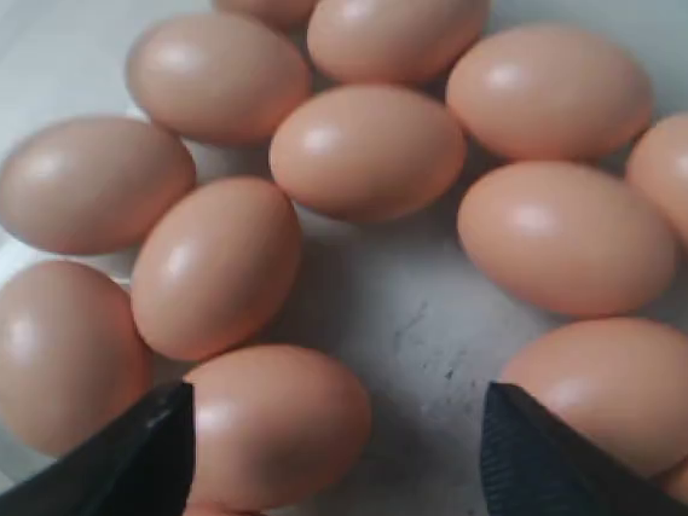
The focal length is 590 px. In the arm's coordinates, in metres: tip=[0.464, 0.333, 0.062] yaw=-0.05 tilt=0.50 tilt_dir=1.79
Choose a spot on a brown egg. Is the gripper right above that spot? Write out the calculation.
Brown egg: at (85, 187)
Where the gripper would land: (359, 404)
Offset right in the image ≈ -0.075 m
Offset up in the image ≈ 0.056 m
Image right, in the arm's axes = (cos(yaw), sin(yaw)) = (cos(-0.05), sin(-0.05)) = (0.999, -0.050)
Image up, in the arm's axes = (-sin(yaw), cos(yaw)) = (0.050, 0.999)
Move = offset right × image right + offset up × image up = -0.075 × (0.999, -0.050) + 0.056 × (0.050, 0.999) = (-0.072, 0.060) m
Target = tip + move = (0.464, 0.333) + (-0.072, 0.060) = (0.392, 0.393) m
Distance to move = √((-0.072)² + 0.060²) = 0.094 m
Lined up (within 0.02 m)? 0.094 ≥ 0.02, so no
